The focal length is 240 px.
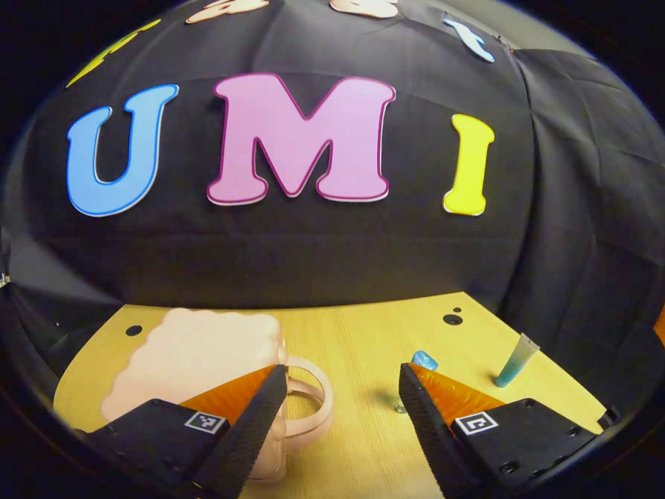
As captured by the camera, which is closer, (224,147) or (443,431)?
(443,431)

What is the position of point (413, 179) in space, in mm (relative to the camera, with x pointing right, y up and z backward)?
(173, 176, -486)

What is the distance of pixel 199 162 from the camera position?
0.382m

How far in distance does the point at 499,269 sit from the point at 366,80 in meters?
0.733

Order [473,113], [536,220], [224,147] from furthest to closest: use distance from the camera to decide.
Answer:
1. [536,220]
2. [473,113]
3. [224,147]

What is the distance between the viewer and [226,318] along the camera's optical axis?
0.330m

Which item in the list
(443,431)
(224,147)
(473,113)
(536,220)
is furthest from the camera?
(536,220)

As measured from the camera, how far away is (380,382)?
0.365 metres

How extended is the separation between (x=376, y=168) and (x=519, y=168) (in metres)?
0.501

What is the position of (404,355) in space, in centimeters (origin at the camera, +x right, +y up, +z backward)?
(14.6, -24.9, -43.9)

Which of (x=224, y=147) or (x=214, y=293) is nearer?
(x=224, y=147)

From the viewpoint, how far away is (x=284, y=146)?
405 millimetres

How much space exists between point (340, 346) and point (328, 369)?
0.263ft

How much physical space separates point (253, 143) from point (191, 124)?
0.147m

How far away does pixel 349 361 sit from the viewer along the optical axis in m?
0.432

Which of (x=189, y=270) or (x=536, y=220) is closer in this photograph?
(x=189, y=270)

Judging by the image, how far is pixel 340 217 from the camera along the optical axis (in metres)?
0.494

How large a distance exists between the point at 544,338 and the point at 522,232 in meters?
0.462

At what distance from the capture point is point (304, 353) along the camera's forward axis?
17.75 inches

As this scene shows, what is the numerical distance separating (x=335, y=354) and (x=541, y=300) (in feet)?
2.397

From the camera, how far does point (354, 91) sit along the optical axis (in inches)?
14.92

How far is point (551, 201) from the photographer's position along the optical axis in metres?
0.528

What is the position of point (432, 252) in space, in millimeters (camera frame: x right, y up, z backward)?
(257, -8, -585)
